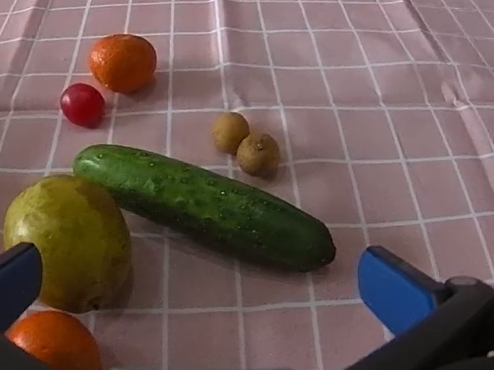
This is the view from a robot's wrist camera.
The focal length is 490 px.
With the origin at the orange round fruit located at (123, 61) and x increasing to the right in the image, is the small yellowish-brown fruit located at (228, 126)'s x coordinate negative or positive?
positive

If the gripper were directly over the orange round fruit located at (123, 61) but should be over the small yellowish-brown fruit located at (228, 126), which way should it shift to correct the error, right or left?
right

